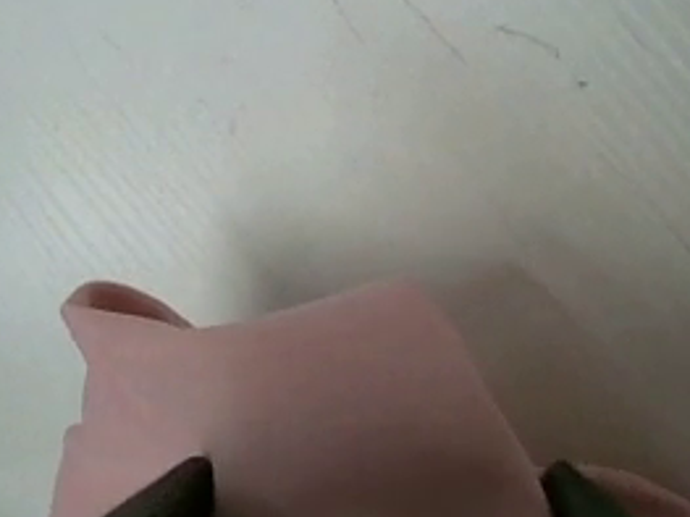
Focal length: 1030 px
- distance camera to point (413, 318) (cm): 13.4
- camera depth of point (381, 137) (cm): 16.7
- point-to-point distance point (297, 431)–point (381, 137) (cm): 5.8
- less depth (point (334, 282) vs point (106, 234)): point (334, 282)
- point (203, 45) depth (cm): 18.8
